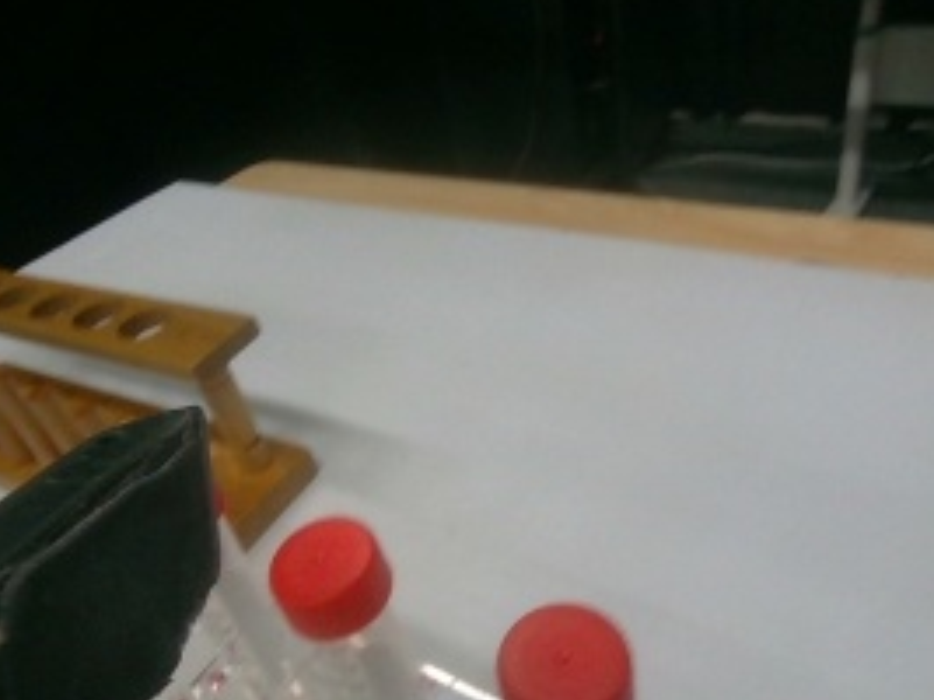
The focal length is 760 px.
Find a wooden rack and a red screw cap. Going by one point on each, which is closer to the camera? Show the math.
Wooden rack: pixel (5, 418), depth ~ 34.7 cm
Red screw cap: pixel (564, 652), depth ~ 11.5 cm
Compare the depths: 11.5 < 34.7
Closer: red screw cap
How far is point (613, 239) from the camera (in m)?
0.482
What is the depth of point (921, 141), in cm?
186.5
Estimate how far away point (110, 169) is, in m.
1.284
